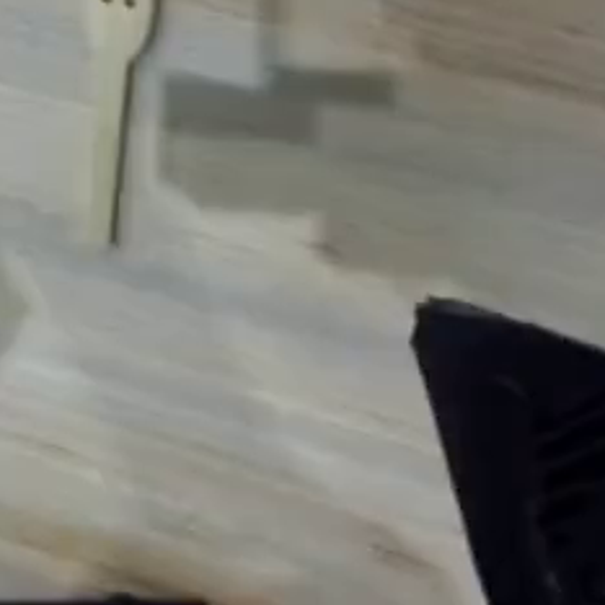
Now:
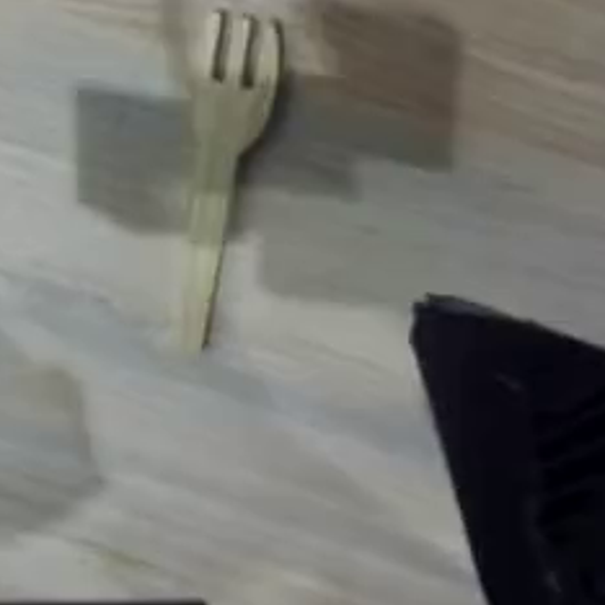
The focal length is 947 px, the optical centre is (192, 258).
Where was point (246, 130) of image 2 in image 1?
[132, 42]
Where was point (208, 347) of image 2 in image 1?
[116, 241]
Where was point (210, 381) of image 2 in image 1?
[122, 274]
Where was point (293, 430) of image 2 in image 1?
[189, 315]
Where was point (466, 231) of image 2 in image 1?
[315, 123]
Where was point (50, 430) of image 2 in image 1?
out of view
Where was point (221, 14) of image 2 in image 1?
out of view
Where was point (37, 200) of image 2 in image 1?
out of view
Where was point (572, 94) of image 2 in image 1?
out of view
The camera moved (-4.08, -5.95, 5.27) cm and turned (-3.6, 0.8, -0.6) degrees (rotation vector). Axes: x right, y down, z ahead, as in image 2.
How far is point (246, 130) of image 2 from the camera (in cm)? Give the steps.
Match in image 1: (132, 42)
Lens distortion: small
Without the rotation = (132, 42) rotated by (3.6, -0.8, 0.6) degrees = (120, -23)
Disparity in y = -23 - 130 = -153 px
Pixels from centre = -23 - 258 = -281 px
Depth = (focal length * move down - pixels from centre * move ahead) / disparity = (947 * (-5.95) - (-281) * 5.27) / (-153) = (-5634.65 - (-1480.87)) / (-153) = -4153.78 / (-153) = 27.1 cm
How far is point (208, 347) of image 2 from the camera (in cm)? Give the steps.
Match in image 1: (116, 241)
Lens distortion: small
Without the rotation = (116, 241) rotated by (3.6, -0.8, 0.6) degrees = (103, 180)
Disparity in y = 180 - 347 = -167 px
Pixels from centre = 180 - 258 = -78 px
Depth = (focal length * move down - pixels from centre * move ahead) / disparity = (947 * (-5.95) - (-78) * 5.27) / (-167) = (-5634.65 - (-411.06)) / (-167) = -5223.59 / (-167) = 31.3 cm
